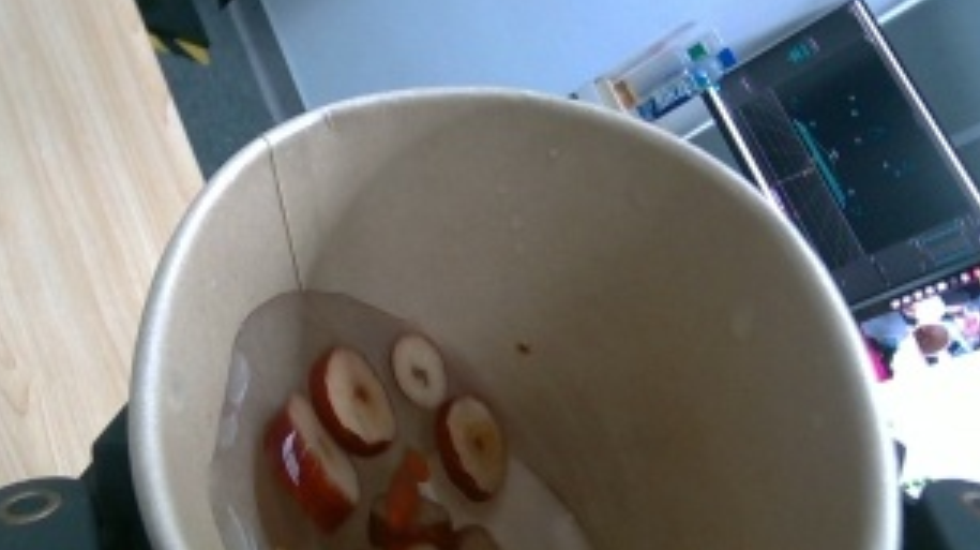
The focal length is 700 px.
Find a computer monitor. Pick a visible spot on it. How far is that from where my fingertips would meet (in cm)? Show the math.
Where the fingertips would meet: at (458, 362), depth: about 11.2 cm
Computer monitor: at (837, 143), depth: about 145.8 cm
Forward = object depth - fingertip depth = 145.8 - 11.2 = 134.6 cm
Right of the fingertips: about 90.4 cm
Down from the fingertips: about -38.1 cm
Total distance = sqrt(forward^2 + right^2 + down^2) = sqrt(134.6^2 + 90.4^2 + (-38.1)^2) = 166.6 cm
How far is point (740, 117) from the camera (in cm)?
154.6
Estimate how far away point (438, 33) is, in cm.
153.3
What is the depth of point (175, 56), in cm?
156.0
